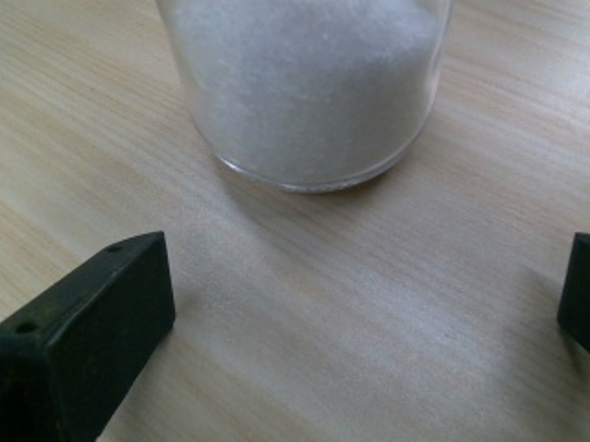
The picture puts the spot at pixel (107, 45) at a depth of 186 mm.
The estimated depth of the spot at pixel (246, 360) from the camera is 120 mm.
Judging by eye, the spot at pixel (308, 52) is 89 mm from the camera.
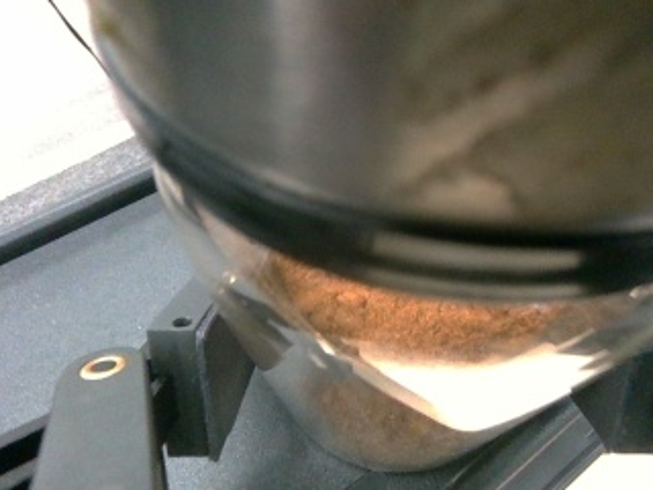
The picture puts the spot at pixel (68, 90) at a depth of 1572 mm.
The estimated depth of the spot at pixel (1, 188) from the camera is 1434 mm.
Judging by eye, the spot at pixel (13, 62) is 1412 mm from the camera.
